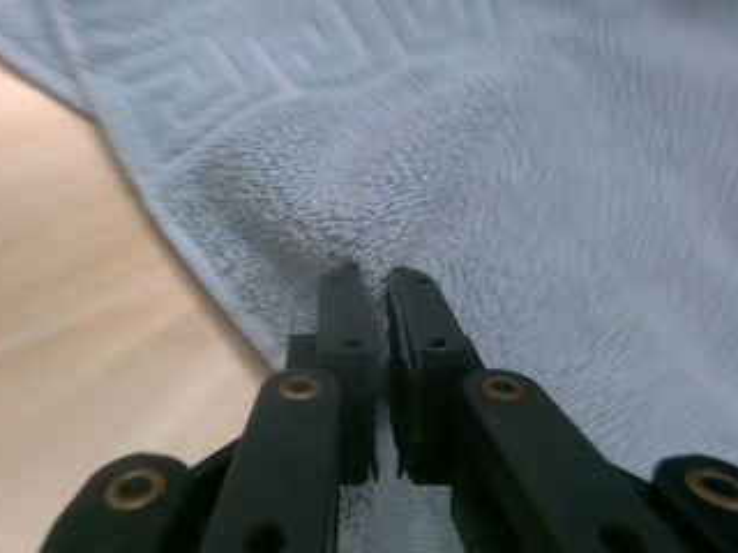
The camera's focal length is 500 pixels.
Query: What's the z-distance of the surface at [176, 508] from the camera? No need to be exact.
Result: 2 in.
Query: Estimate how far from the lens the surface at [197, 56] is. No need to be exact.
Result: 7 in.
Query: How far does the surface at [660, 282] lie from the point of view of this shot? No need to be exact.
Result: 7 in.
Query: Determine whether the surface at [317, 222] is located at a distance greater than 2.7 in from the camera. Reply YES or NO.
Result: YES.
